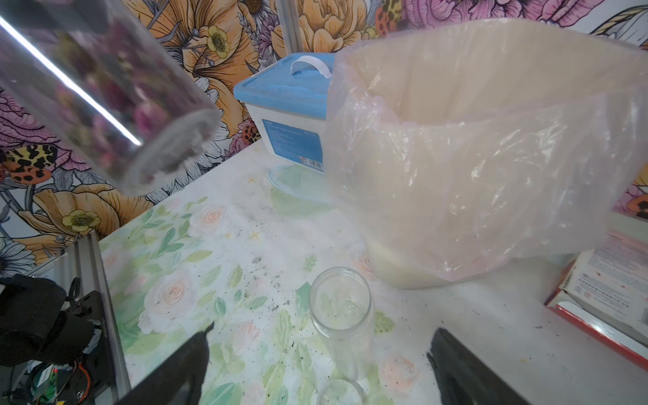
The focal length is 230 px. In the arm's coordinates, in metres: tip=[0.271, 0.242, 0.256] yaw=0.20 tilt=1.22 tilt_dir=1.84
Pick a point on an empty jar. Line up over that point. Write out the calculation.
Empty jar: pixel (340, 309)
Going straight down, the gripper lands: below the picture
Offset right in the picture ≈ 0.003 m
Offset up in the picture ≈ 0.041 m
Picture right, in the arm's axes = (cos(yaw), sin(yaw)) = (cos(0.20), sin(0.20)) = (0.980, 0.199)
Picture up, in the arm's axes = (-sin(yaw), cos(yaw)) = (-0.199, 0.980)
Move = offset right · picture right + offset up · picture up = 0.003 · (0.980, 0.199) + 0.041 · (-0.199, 0.980) = (-0.005, 0.041) m
Goal = tip + move = (0.271, 0.242) + (-0.005, 0.041) = (0.266, 0.283) m
Distance to move = √((-0.005)² + 0.041²) = 0.041 m
Lined up before moving (within 0.02 m)? 0.041 ≥ 0.02, so no
